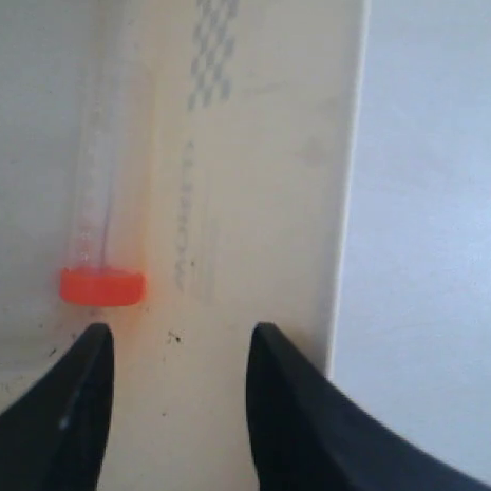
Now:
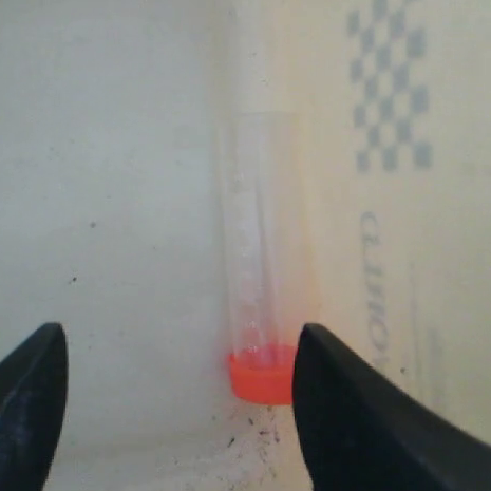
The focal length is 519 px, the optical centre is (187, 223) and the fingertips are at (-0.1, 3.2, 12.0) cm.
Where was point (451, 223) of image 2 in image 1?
[236, 140]
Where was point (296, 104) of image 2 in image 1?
[155, 61]
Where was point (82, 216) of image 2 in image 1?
out of view
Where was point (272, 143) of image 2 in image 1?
[132, 90]
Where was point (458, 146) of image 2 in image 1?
[246, 80]
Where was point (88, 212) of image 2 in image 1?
out of view
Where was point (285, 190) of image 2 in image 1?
[136, 131]
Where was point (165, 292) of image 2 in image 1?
[15, 202]
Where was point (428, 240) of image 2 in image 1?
[222, 157]
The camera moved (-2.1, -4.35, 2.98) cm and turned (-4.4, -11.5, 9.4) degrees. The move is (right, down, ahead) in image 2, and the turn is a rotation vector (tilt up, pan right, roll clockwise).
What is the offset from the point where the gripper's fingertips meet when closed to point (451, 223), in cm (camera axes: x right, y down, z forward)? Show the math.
Same point in image 1: (236, 140)
Lens distortion: small
Without the rotation = (236, 140) rotated by (4.4, 11.5, -9.4) degrees = (327, 78)
Parallax in y = 78 - 223 = -145 px
Pixels from centre = 78 - 223 = -145 px
Depth = (focal length × move down - pixels from centre × move ahead) / parallax = (519 × (-4.35) - (-145) × 2.98) / (-145) = (-2257.65 - (-432.1)) / (-145) = -1825.55 / (-145) = 12.6 cm
Right of the camera = (x - centre x) × depth / focal length = (451 - 187) × 12.6 / 519 = 6.4 cm
Down from the camera = (y - centre y) × depth / focal length = (223 - 223) × 12.6 / 519 = 0.0 cm
Offset = (right, down, depth) - fingertips = (6.4, 0.0, 12.6) - (-0.1, 3.2, 12.0) = (6.5, -3.2, 0.6) cm
Between the fingers? no
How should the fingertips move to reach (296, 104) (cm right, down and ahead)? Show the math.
Same point in image 1: (155, 61)
Lens distortion: small
Without the rotation = (155, 61) rotated by (4.4, 11.5, -9.4) degrees = (229, 15)
Parallax in y = 15 - 104 = -89 px
Pixels from centre = 15 - 223 = -208 px
Depth = (focal length × move down - pixels from centre × move ahead) / parallax = (519 × (-4.35) - (-208) × 2.98) / (-89) = (-2257.65 - (-619.84)) / (-89) = -1637.81 / (-89) = 18.4 cm
Right of the camera = (x - centre x) × depth / focal length = (296 - 187) × 18.4 / 519 = 3.9 cm
Down from the camera = (y - centre y) × depth / focal length = (104 - 223) × 18.4 / 519 = -4.2 cm
Offset = (right, down, depth) - fingertips = (3.9, -4.2, 18.4) - (-0.1, 3.2, 12.0) = (4.0, -7.4, 6.4) cm
Between the fingers? no
